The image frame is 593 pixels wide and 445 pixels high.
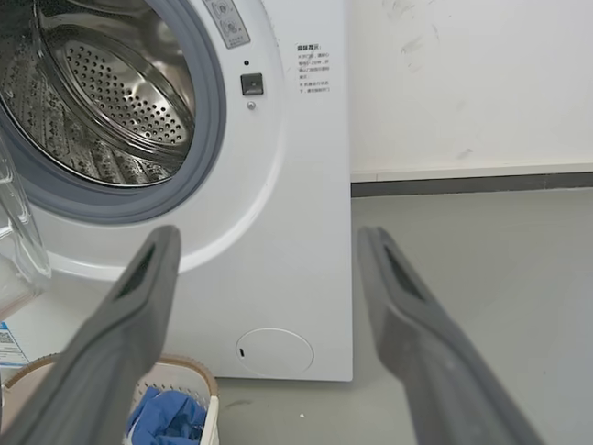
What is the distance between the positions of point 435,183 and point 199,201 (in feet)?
2.504

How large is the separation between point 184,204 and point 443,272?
0.585m

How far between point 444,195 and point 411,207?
0.102 meters

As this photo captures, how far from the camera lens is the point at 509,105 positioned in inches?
40.82

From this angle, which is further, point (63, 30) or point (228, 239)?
point (63, 30)

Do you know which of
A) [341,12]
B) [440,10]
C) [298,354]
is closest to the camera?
[341,12]

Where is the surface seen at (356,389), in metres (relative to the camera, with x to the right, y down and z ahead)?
(0.090, 0.258, 0.715)

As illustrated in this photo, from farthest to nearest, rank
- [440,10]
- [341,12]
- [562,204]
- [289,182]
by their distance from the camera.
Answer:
[562,204], [440,10], [289,182], [341,12]

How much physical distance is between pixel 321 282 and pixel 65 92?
631 millimetres

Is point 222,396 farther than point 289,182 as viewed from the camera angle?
Yes

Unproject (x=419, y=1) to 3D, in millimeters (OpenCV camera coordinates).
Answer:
(246, -447, 929)

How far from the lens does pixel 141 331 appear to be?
0.085m

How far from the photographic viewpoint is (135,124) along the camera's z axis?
886mm

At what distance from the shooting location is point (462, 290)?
2.892ft

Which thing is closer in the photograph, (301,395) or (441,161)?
(301,395)

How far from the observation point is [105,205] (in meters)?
0.571

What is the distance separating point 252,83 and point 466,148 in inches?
30.58

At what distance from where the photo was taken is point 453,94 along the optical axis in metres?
1.028

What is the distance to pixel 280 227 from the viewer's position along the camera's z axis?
53.7 centimetres

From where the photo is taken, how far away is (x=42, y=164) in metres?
0.592

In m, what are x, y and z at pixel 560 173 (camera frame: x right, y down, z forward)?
(0.622, -0.116, 1.119)

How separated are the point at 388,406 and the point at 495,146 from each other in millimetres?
687

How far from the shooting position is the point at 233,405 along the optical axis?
70.0 centimetres
